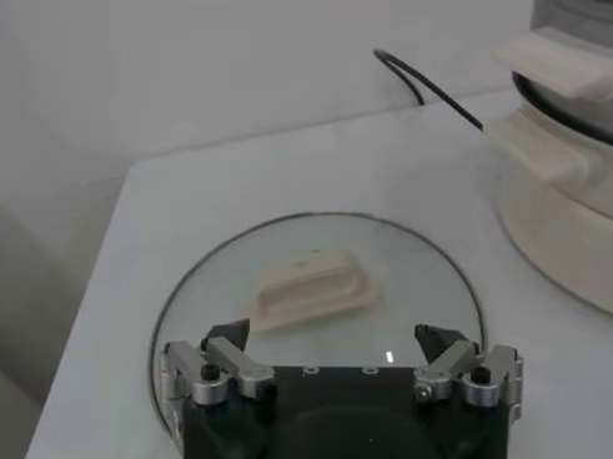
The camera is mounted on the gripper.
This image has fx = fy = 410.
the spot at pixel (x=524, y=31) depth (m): 0.59
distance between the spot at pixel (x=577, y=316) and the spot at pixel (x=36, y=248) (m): 0.74
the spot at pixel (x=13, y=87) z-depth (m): 0.52
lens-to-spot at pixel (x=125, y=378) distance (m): 0.34
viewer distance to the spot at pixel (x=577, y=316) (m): 0.32
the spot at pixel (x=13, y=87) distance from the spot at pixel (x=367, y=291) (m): 0.52
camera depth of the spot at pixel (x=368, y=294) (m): 0.33
